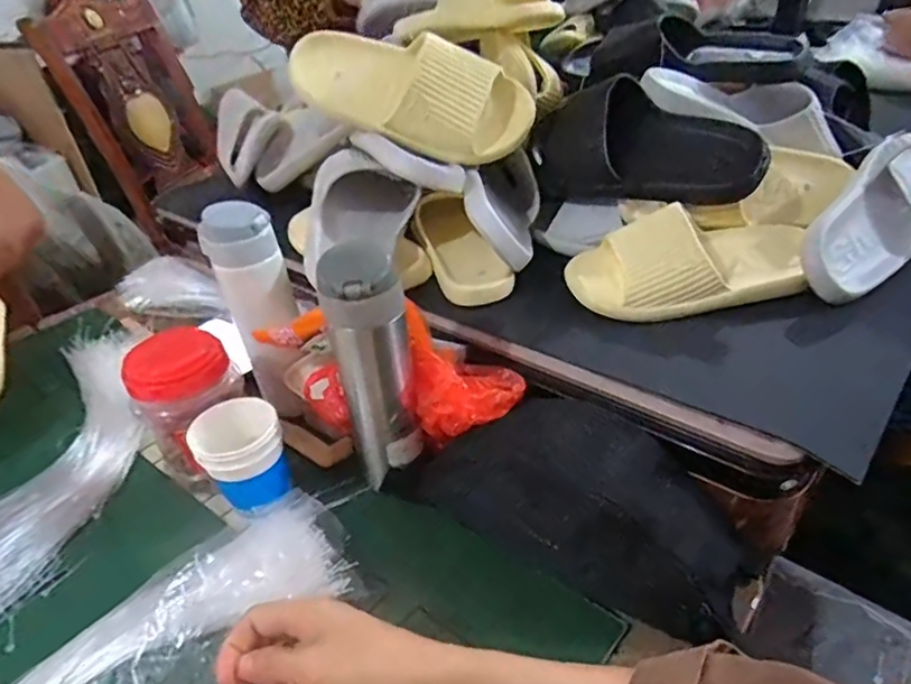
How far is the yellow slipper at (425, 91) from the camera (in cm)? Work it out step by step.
Opposite edges: (297, 43), (527, 136)
True span parallel to the image plane ≈ 25.7 cm
Apparent span = sqrt((527 - 297)^2 + (136 - 43)^2) = 248 px
Focal length ≈ 630 px
Distance = focal length * true span / apparent span = 630 * 25.7 / 248 = 65.3 cm
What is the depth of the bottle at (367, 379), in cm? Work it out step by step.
Opposite edges: (344, 242), (404, 468)
True span parallel to the image plane ≈ 19.5 cm
Apparent span = sqrt((404 - 344)^2 + (468 - 242)^2) = 234 px
Distance = focal length * true span / apparent span = 630 * 19.5 / 234 = 52.5 cm
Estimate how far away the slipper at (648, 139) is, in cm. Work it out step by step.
Opposite edges: (532, 138), (769, 147)
True span parallel to the image plane ≈ 24.5 cm
Apparent span = sqrt((769 - 532)^2 + (147 - 138)^2) = 237 px
Distance = focal length * true span / apparent span = 630 * 24.5 / 237 = 65.1 cm
